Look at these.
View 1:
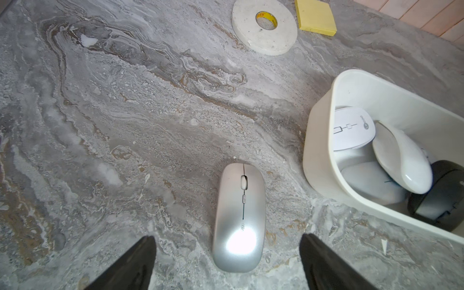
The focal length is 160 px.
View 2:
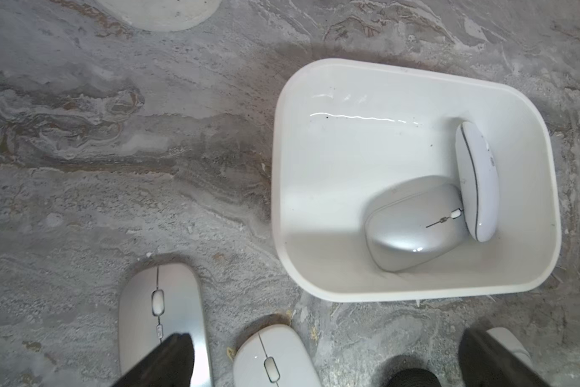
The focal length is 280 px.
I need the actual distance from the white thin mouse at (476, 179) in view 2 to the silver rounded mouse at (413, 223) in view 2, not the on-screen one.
About 7.5 centimeters apart.

